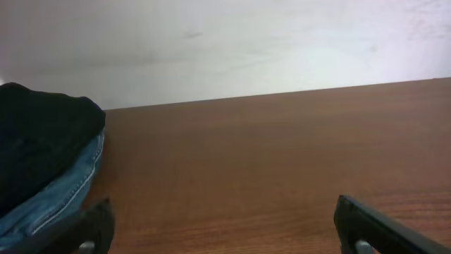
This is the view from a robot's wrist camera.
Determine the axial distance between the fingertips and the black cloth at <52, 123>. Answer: About 227 mm.
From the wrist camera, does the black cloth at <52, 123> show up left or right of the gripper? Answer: Confirmed: left.
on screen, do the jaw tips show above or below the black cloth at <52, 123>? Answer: The jaw tips appear below the black cloth at <52, 123> in the photo.
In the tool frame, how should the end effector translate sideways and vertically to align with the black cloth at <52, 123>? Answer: Move 252 mm to the left and 67 mm down.
